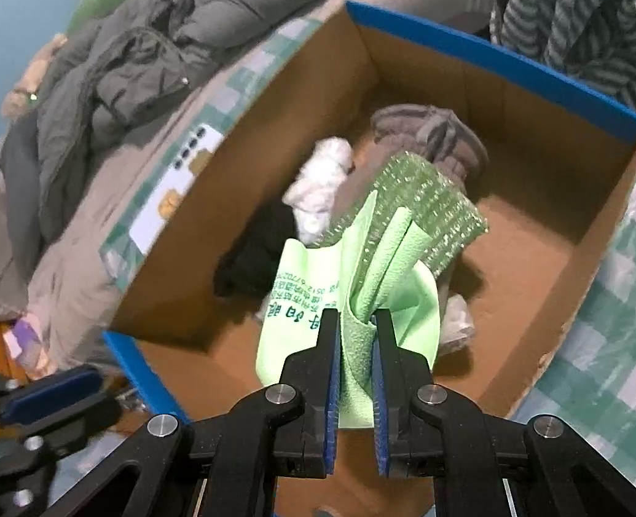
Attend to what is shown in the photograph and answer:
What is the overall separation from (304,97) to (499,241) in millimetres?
183

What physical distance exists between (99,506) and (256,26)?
890mm

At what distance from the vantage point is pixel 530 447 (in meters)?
0.064

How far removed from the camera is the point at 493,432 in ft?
0.238

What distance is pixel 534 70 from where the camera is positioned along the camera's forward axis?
0.547 ft

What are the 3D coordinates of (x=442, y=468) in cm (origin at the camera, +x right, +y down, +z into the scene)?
(2.5, 4.6, 7.0)

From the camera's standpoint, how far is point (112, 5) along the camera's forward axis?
40.32 inches

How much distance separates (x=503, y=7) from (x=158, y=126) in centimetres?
81.1

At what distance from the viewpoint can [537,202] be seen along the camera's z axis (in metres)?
0.250

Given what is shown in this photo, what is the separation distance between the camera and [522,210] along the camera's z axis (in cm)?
25.4

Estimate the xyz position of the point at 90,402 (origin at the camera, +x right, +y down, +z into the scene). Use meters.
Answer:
(-0.104, 0.066, 0.140)

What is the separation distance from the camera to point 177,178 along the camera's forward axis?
40.2 centimetres

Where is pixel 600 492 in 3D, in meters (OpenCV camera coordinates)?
(0.052, 0.047, 0.047)

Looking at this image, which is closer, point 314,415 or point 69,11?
point 314,415

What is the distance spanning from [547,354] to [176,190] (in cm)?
38.4

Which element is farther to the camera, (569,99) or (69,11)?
(69,11)

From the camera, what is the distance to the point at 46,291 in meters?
0.913

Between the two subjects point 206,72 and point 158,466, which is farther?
point 206,72

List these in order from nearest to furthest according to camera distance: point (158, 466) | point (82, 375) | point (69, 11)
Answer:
point (158, 466)
point (82, 375)
point (69, 11)

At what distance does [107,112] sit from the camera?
2.684 ft

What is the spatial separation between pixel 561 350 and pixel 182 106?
904mm

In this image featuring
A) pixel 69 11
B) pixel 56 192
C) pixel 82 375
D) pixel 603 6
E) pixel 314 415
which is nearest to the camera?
pixel 314 415

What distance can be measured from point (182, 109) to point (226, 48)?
18.0 cm
